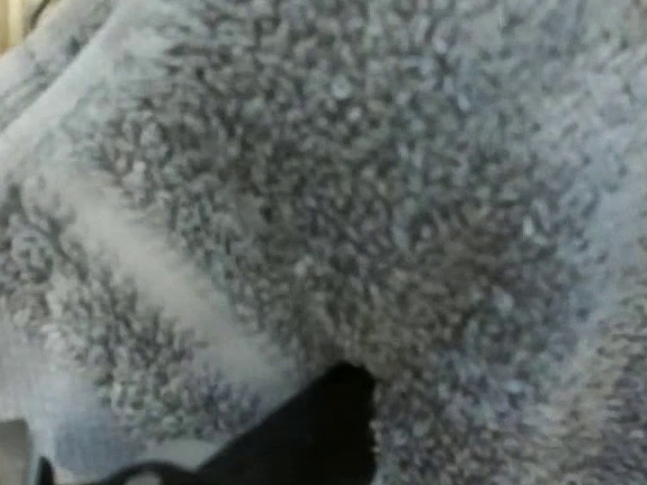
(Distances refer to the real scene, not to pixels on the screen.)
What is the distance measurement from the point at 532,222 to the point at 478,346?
0.076 ft

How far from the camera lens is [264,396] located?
14.2 cm

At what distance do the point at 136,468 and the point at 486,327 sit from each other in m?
0.060

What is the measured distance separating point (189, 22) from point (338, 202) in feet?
0.115

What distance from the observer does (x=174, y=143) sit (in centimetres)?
13.1

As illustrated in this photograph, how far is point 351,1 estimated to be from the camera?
0.122 m

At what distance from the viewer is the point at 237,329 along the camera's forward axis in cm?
14.0

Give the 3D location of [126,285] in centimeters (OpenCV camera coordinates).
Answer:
(-3.1, 0.7, 13.6)

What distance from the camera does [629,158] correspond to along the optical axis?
12.9cm

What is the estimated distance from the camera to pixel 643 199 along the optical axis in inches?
5.14

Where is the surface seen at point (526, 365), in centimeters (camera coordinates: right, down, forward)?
(3.5, 2.1, 13.7)

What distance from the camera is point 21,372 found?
13.7 cm

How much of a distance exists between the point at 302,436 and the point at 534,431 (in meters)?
0.046

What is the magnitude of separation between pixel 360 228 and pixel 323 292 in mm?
13

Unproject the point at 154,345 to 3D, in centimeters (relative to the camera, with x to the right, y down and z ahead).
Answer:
(-2.7, 1.7, 13.9)

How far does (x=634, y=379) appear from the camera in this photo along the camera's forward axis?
13.7 cm

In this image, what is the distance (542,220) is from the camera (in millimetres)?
130

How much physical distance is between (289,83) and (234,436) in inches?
2.08
